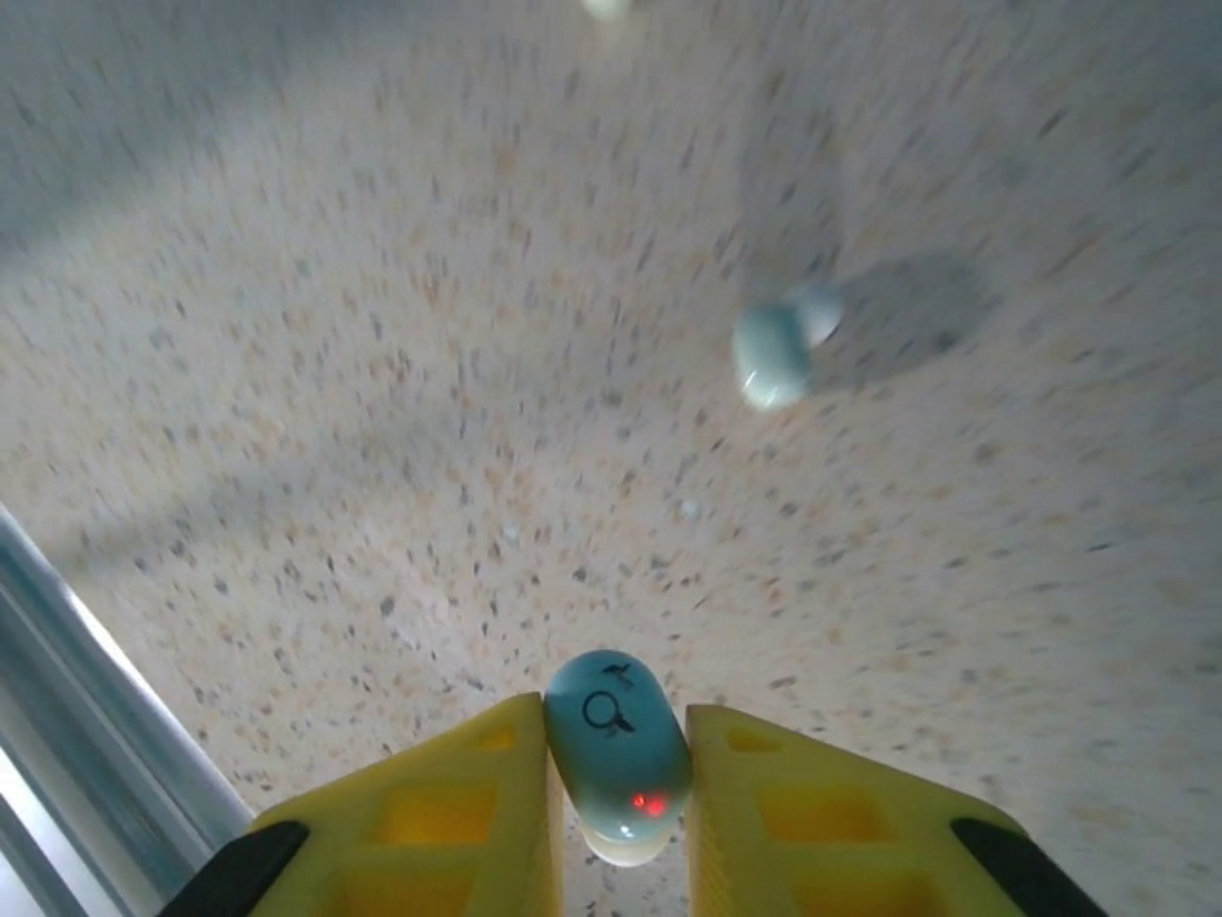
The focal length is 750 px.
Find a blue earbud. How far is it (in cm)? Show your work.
Pixel: (615, 738)
Opposite edges: (584, 653), (659, 853)
Size in the image = √((659 - 584)² + (853 - 653)²) = 214 px
True size ≈ 2.3 cm
Depth = focal length · true size / size in the image = 750 · 2.3 / 214 = 8.1 cm
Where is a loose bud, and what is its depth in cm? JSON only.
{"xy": [774, 354], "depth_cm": 14.7}
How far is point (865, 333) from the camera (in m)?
0.16
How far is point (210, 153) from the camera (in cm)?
20.2
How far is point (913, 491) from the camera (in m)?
0.15
